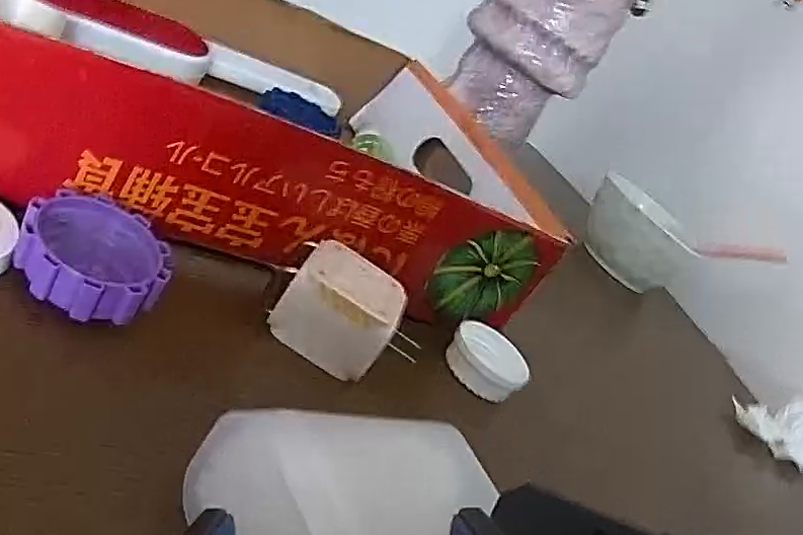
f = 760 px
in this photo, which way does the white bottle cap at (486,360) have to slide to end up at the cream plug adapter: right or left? Left
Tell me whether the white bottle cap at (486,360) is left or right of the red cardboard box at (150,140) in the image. Right
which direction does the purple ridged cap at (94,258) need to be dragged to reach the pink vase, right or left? Right
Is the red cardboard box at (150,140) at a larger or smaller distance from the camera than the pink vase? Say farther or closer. Closer
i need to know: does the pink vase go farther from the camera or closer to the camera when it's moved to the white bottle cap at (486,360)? Closer
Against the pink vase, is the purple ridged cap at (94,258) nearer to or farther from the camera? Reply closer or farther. Closer
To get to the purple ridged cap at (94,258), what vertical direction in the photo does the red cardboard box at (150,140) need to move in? Down
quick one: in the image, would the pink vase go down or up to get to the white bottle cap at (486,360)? Down
